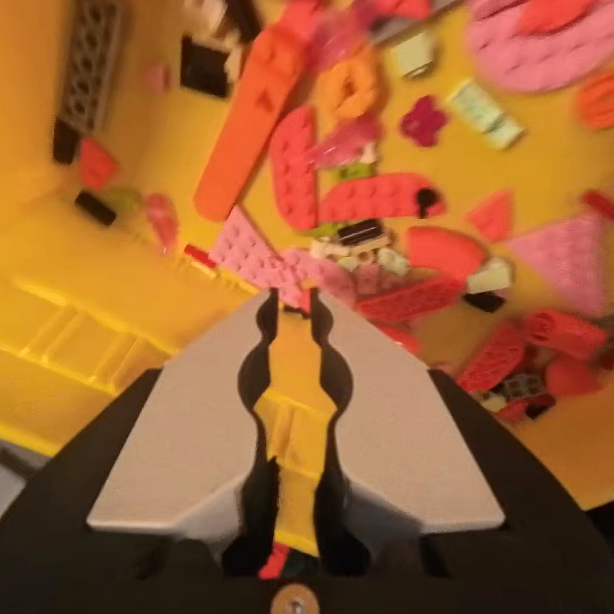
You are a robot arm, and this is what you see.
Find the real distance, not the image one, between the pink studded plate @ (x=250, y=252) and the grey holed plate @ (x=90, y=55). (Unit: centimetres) 8.8 cm
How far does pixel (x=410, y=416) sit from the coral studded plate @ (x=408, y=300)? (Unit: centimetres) 10.5 cm
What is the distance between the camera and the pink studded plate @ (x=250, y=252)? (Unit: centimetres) 18.2 cm
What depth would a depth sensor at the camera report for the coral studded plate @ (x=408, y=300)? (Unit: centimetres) 18.2 cm
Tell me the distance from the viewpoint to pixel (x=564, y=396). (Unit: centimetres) 20.7 cm
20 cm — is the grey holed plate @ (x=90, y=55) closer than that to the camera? Yes
